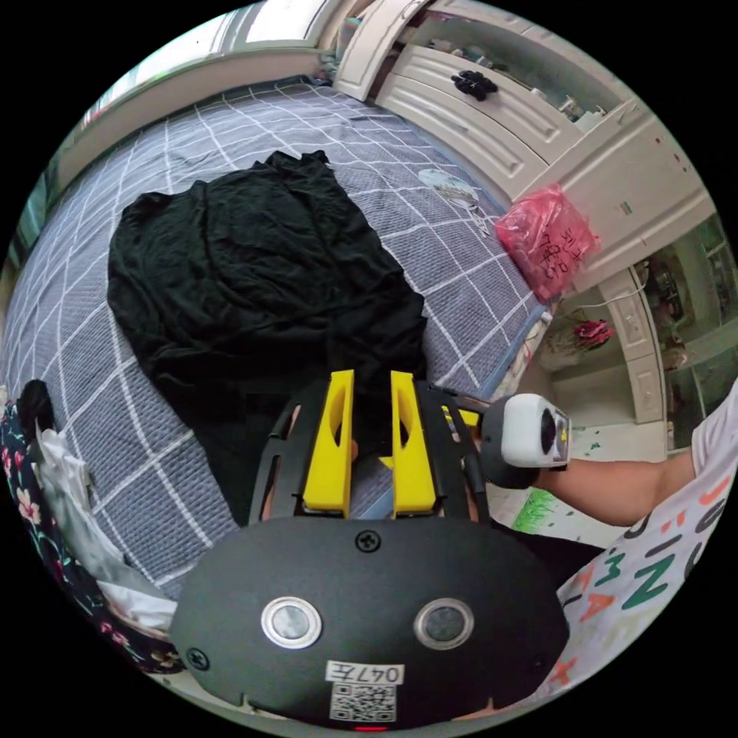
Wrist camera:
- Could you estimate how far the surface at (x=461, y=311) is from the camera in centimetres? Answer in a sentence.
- Measured from the camera, the surface at (x=461, y=311) is 45.1 cm away.
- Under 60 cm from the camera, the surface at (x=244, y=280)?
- yes
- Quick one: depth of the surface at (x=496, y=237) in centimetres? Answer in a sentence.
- From the look of it, the surface at (x=496, y=237) is 59.5 cm from the camera.
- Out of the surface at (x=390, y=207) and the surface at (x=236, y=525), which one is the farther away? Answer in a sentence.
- Of the surface at (x=390, y=207) and the surface at (x=236, y=525), the camera is farther from the surface at (x=390, y=207).
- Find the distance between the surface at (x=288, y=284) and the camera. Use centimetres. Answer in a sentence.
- From the look of it, the surface at (x=288, y=284) is 30.8 cm from the camera.
